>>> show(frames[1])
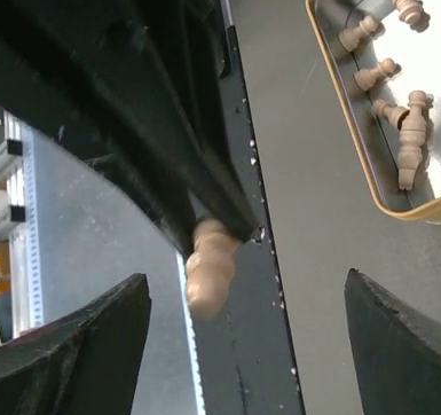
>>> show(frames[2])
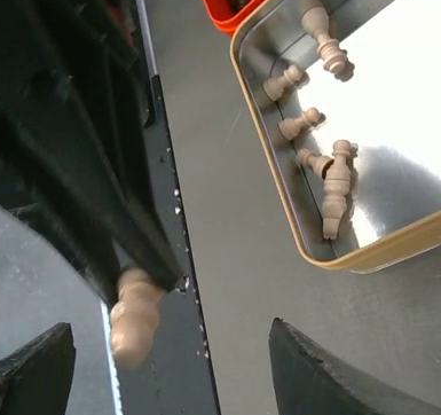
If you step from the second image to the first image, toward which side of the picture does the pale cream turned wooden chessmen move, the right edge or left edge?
right edge
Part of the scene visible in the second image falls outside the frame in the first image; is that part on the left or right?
right
